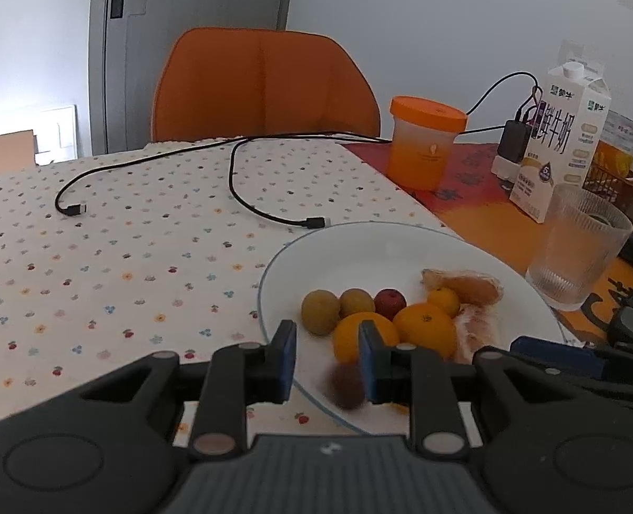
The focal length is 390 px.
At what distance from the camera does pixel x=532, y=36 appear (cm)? It's roughly 67.8cm from the lens.
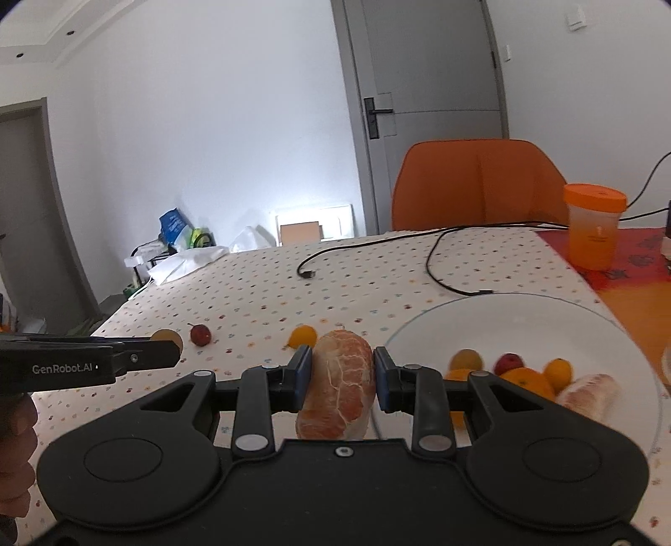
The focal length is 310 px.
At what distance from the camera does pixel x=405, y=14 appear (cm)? It's roughly 124.0cm from the lens.
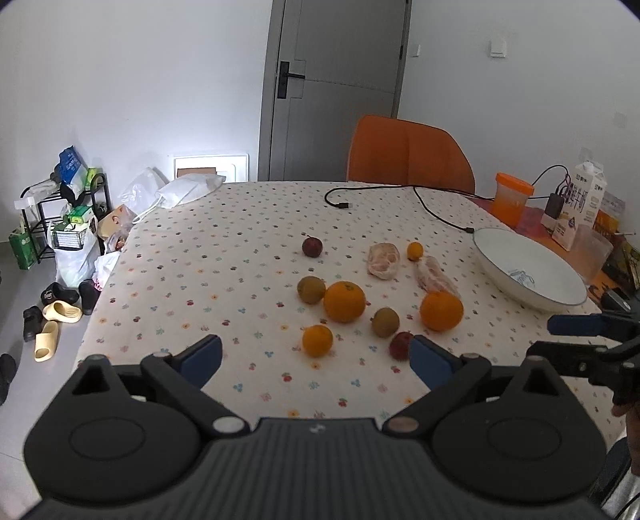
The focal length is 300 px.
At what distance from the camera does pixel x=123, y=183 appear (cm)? It's roughly 153.3cm from the lens.
